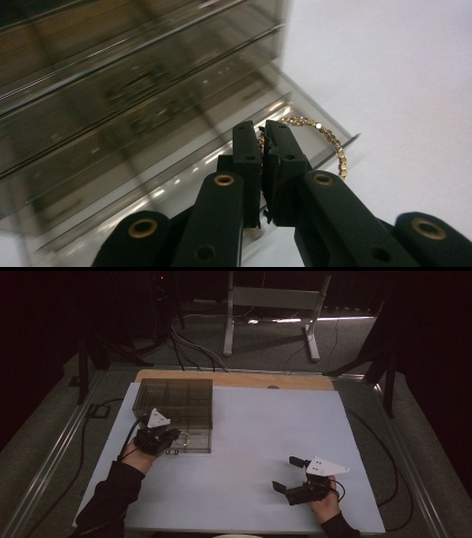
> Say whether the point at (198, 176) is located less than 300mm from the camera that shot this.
Yes
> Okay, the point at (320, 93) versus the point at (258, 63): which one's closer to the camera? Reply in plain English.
Between the point at (320, 93) and the point at (258, 63), the one that comes first in depth is the point at (258, 63).
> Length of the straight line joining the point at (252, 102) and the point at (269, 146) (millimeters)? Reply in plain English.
distance from the point at (252, 102) to the point at (269, 146) is roughly 143mm
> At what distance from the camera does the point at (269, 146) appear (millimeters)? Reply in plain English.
The camera depth at the point at (269, 146) is 93mm.
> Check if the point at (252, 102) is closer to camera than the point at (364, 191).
No
